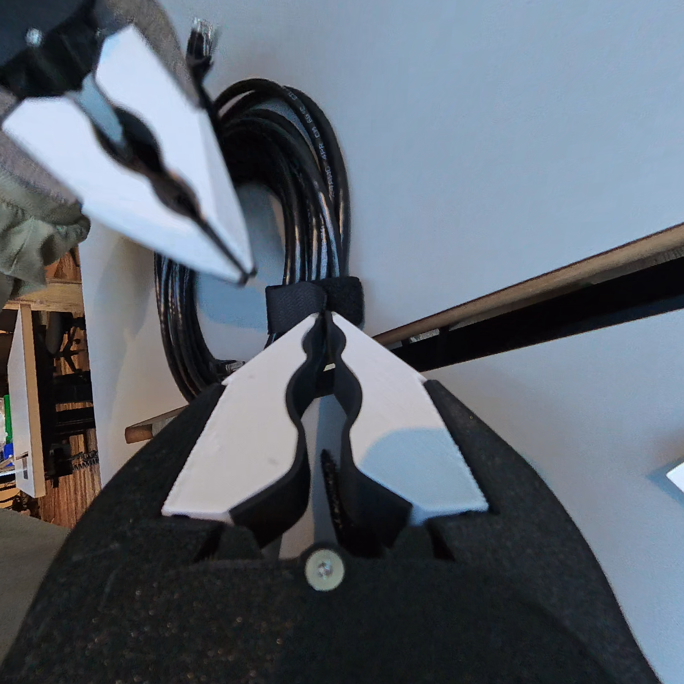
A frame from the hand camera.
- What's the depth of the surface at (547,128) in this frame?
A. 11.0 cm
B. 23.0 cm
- A.
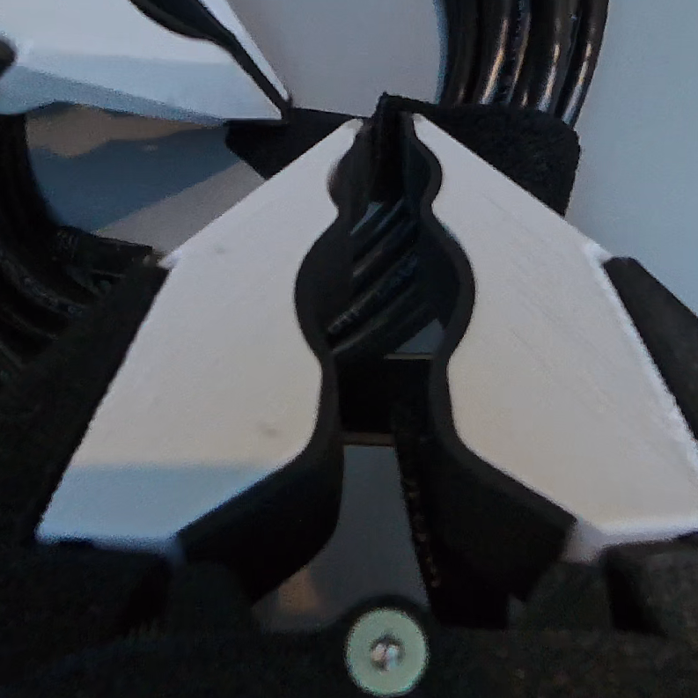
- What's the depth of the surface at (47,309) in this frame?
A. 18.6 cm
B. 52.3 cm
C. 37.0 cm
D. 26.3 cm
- A.
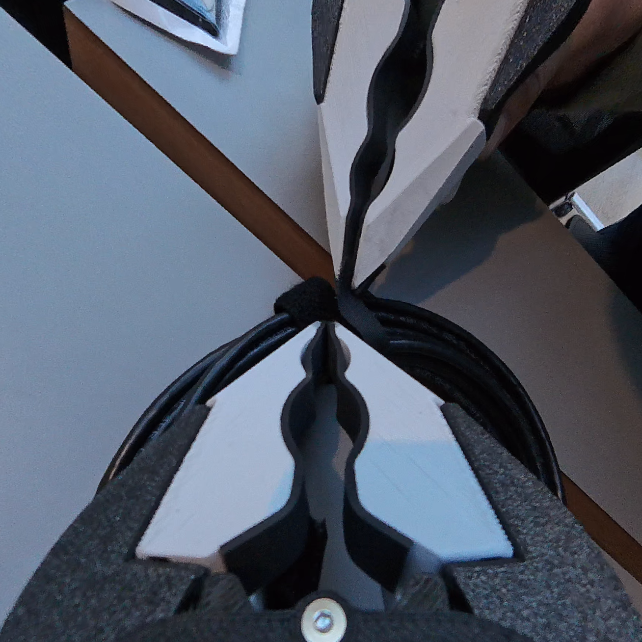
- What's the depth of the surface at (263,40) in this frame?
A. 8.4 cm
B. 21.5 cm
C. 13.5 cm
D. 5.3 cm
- B.
